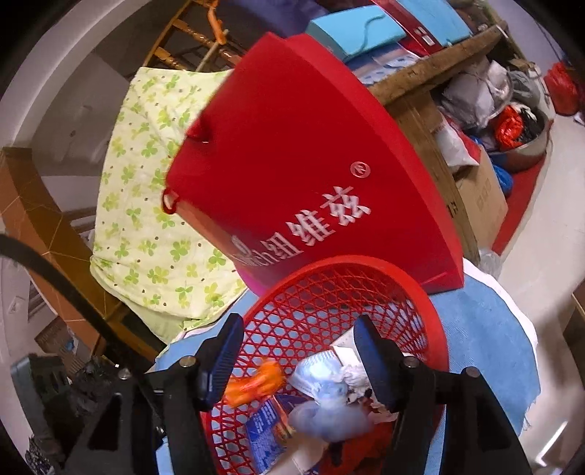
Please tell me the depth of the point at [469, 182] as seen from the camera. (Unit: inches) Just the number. 19.5
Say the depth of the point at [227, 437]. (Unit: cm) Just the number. 16.8
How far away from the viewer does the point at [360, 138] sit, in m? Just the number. 0.147
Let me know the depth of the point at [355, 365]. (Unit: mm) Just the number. 153
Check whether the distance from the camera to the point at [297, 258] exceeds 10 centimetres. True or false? True
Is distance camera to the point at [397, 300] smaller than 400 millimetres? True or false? True
